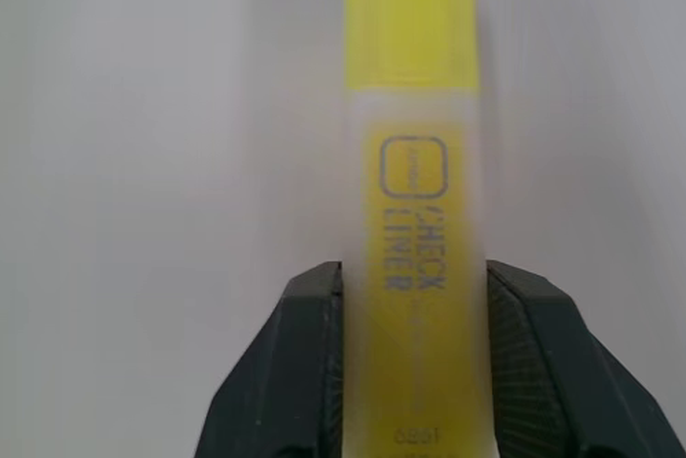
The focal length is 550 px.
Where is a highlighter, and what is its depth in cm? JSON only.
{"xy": [410, 241], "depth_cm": 8.5}
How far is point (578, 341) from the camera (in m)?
0.067
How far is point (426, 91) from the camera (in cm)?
9.0
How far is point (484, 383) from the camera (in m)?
0.084
